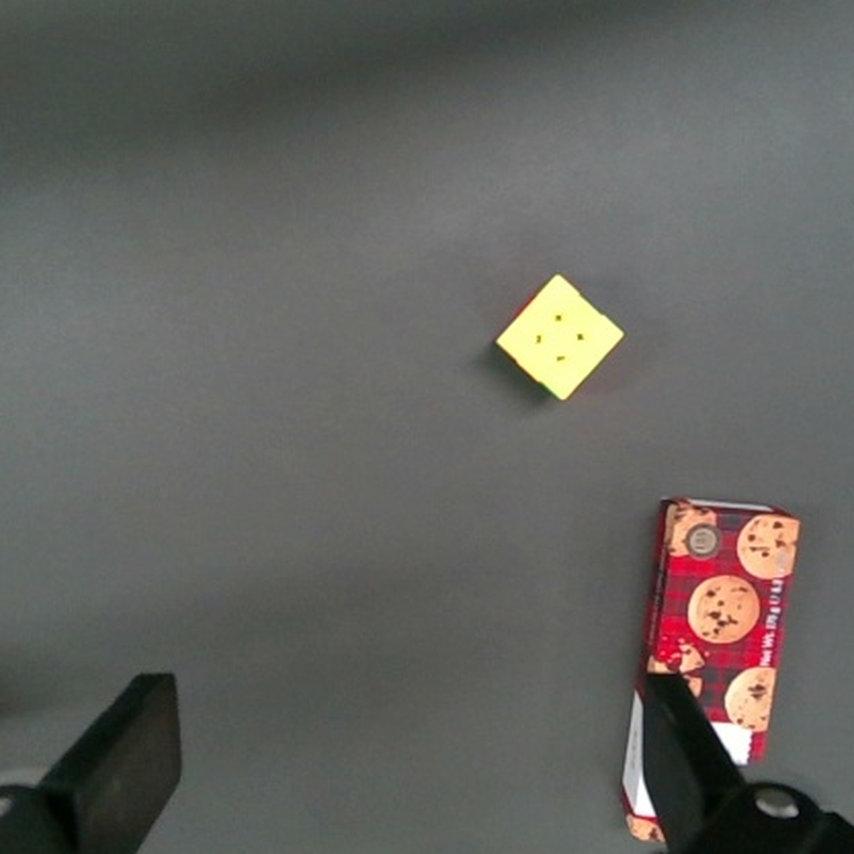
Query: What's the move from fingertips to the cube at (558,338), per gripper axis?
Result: 7.2 cm to the right; 5.8 cm up; 33.8 cm forward
